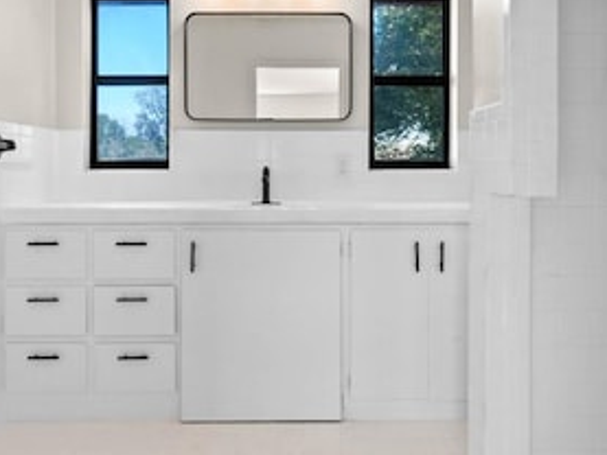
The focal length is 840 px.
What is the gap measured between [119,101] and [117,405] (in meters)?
1.54

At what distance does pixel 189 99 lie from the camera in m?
4.08

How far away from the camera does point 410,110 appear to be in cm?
413

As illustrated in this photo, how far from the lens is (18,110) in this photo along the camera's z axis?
12.0 ft

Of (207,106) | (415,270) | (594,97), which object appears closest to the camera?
(594,97)

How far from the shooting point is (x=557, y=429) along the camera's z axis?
2579 millimetres

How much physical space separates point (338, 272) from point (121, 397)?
101 cm

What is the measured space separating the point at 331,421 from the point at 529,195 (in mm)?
1437

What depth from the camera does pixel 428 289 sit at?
3.40m

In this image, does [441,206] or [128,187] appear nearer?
[441,206]

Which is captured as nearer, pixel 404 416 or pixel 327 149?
pixel 404 416

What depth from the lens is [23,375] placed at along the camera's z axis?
3449 mm

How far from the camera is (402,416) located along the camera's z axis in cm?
342

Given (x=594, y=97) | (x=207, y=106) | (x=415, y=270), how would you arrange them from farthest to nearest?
(x=207, y=106) > (x=415, y=270) > (x=594, y=97)

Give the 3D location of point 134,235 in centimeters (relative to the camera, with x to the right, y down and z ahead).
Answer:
(-68, 3, 343)

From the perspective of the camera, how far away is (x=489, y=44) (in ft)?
8.53

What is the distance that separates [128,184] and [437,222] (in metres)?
1.60

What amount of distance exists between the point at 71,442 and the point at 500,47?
6.90 ft

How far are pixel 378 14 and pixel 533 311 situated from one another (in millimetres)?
2050

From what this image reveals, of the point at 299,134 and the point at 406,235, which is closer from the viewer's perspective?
the point at 406,235

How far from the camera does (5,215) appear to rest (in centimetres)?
340

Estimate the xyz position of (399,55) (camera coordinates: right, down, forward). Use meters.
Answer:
(0.47, -0.85, 4.10)

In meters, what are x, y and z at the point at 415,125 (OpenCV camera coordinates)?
(0.55, -0.51, 4.14)
